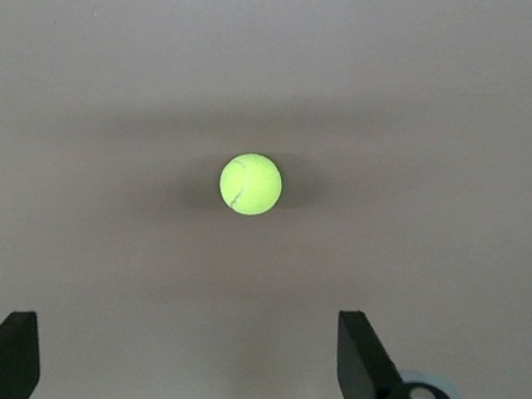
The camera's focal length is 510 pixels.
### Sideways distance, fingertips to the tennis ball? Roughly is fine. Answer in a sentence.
Taken left-right from the claw, the tennis ball is located 4 cm right.

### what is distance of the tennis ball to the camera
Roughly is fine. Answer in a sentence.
Measured from the camera, the tennis ball is 51 cm away.

